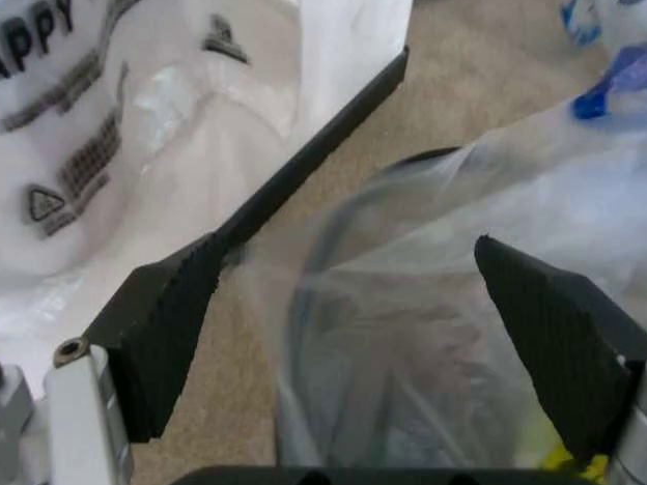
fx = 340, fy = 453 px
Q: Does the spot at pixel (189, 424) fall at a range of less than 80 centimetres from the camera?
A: yes
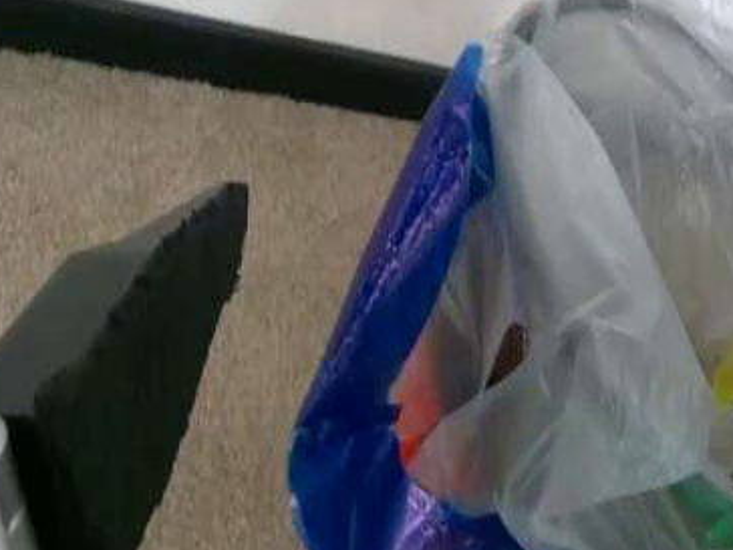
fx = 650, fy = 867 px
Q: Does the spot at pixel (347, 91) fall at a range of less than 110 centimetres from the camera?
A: yes
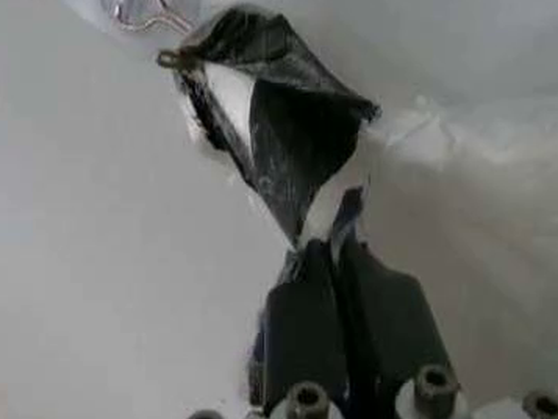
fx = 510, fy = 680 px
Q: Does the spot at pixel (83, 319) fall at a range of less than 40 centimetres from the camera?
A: yes
